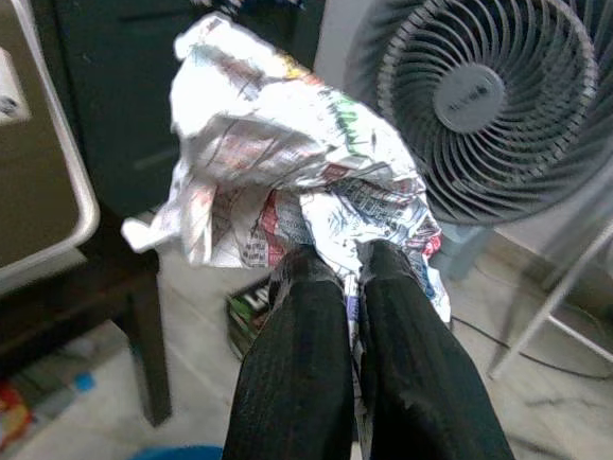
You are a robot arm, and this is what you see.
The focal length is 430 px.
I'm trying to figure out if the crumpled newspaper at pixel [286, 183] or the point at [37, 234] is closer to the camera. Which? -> crumpled newspaper at pixel [286, 183]
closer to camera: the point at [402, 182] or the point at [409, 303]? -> point at [409, 303]
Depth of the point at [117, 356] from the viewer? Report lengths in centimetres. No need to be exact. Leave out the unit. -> 87
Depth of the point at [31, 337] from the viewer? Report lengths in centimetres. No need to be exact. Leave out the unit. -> 41
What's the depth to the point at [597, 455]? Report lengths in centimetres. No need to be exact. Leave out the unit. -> 87
